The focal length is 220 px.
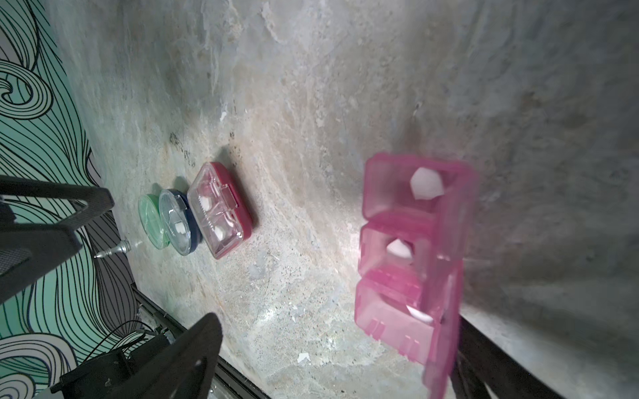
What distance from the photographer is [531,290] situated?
0.294 ft

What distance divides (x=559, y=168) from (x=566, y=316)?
54 millimetres

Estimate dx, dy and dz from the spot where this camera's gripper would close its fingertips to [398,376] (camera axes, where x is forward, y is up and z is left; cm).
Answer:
(4.2, -5.2, -4.6)

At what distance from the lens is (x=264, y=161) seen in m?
0.166

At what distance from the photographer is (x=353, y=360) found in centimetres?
15.7

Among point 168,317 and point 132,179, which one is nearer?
point 132,179

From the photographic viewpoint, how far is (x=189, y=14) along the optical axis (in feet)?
0.592

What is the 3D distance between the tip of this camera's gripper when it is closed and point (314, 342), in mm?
102

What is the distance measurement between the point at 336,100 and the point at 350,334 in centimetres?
14.0

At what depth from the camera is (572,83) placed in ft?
0.234

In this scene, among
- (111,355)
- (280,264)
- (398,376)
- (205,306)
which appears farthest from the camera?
(111,355)

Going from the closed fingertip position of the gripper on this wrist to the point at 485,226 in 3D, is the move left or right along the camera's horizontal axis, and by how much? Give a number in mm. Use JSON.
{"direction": "right", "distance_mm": 67}

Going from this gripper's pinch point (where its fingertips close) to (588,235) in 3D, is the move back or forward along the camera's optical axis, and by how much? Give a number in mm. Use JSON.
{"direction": "back", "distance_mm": 18}

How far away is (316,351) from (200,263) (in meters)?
0.188

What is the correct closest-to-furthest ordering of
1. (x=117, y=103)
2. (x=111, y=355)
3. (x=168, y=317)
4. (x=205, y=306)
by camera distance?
1. (x=205, y=306)
2. (x=117, y=103)
3. (x=111, y=355)
4. (x=168, y=317)

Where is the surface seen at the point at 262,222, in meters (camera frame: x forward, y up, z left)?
(0.185, -0.019, 0.051)

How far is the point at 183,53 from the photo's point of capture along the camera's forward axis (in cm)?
19.7

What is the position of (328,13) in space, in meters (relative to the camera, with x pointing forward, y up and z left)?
(0.113, 0.086, -0.003)

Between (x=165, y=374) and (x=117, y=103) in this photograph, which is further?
(x=117, y=103)

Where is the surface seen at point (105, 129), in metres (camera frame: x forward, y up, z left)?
(0.408, 0.116, 0.398)

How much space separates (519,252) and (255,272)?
0.191 metres

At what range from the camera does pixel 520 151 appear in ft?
0.270

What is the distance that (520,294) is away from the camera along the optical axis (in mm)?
92

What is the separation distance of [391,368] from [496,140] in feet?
0.437

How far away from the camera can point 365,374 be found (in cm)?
15.3

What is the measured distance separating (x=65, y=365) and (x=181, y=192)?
60.3 centimetres

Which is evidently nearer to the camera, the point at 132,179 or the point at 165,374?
the point at 165,374
